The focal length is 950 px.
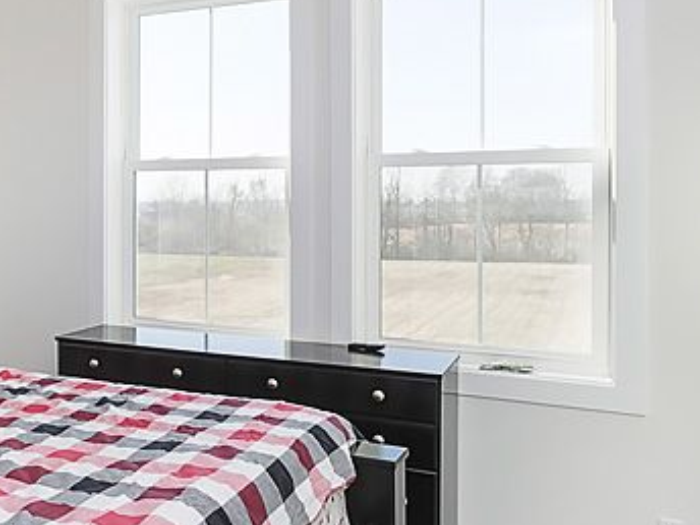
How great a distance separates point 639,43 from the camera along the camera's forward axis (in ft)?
10.8

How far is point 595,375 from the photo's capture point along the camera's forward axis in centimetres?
351

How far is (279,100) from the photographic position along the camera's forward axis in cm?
383

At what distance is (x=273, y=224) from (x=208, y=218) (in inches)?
12.0

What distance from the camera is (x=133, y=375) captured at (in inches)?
132

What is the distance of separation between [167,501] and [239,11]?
259cm

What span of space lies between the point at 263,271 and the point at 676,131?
1547mm

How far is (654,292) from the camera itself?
3340 mm

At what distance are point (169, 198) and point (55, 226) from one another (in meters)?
0.54

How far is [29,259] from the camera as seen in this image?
4.11 meters

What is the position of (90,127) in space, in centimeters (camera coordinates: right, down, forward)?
(-112, -59, 398)

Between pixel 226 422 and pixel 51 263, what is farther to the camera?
pixel 51 263

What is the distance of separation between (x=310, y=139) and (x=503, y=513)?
58.7 inches

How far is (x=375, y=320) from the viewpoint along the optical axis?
3704 mm

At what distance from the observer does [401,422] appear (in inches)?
123

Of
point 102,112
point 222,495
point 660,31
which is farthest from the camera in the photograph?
point 102,112

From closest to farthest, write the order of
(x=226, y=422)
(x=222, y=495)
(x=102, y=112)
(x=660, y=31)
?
(x=222, y=495) < (x=226, y=422) < (x=660, y=31) < (x=102, y=112)

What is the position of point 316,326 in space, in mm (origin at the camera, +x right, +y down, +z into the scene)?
(-145, 243, 3721)

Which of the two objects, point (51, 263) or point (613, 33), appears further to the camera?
point (51, 263)

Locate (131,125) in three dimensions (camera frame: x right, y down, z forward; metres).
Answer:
(-0.97, -0.61, 4.11)

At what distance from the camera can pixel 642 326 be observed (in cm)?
335

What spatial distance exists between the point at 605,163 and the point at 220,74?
4.93ft
